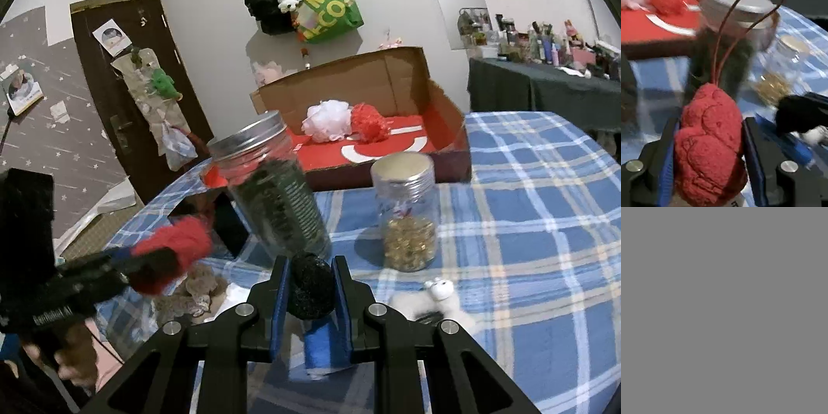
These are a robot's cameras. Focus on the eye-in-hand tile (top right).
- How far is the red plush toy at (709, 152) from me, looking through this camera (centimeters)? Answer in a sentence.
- The camera sees the red plush toy at (709, 152) at a depth of 9.8 cm.
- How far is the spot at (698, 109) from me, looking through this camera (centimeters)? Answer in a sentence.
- The camera sees the spot at (698, 109) at a depth of 11.5 cm.
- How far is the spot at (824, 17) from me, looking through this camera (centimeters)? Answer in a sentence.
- The camera sees the spot at (824, 17) at a depth of 125.5 cm.
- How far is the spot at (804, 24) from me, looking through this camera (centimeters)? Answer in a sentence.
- The camera sees the spot at (804, 24) at a depth of 54.0 cm.
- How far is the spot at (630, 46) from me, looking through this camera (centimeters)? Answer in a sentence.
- The camera sees the spot at (630, 46) at a depth of 22.7 cm.
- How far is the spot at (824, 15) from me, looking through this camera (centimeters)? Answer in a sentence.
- The camera sees the spot at (824, 15) at a depth of 124.3 cm.
